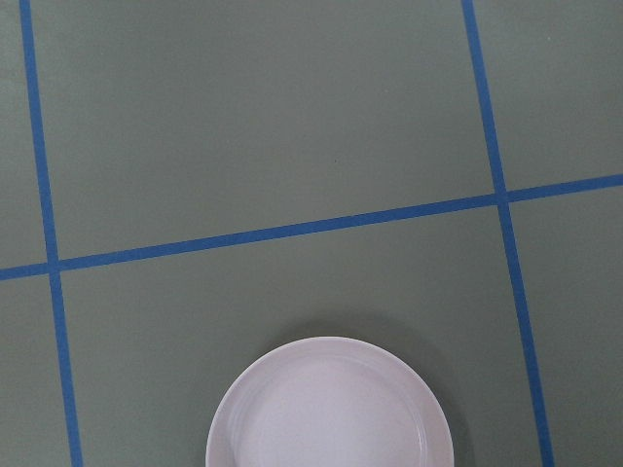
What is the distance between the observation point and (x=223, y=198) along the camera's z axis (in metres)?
0.408

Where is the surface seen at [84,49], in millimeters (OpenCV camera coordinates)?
(-212, -174, 419)

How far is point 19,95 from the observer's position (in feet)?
1.375

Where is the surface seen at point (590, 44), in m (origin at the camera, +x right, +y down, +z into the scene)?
(0.251, -0.173, 0.405)

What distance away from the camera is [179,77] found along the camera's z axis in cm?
41.5

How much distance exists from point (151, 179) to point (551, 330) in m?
0.379

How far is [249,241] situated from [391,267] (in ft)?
0.422

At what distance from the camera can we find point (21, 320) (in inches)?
16.04

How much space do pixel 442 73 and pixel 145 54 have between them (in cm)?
27.2

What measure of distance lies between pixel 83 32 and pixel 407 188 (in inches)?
13.13

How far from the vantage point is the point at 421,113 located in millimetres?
406

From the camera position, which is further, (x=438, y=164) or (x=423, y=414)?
(x=438, y=164)

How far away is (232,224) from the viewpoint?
15.99 inches

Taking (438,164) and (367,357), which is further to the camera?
(438,164)

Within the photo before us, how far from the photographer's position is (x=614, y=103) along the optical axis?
401mm

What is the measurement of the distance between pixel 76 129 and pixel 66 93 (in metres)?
0.036

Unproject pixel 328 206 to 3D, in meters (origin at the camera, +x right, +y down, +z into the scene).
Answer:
(0.015, -0.026, 0.404)

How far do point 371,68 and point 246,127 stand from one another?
0.125 metres

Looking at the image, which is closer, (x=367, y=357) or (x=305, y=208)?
(x=367, y=357)

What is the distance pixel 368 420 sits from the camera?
1.276 ft

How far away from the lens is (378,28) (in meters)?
0.411
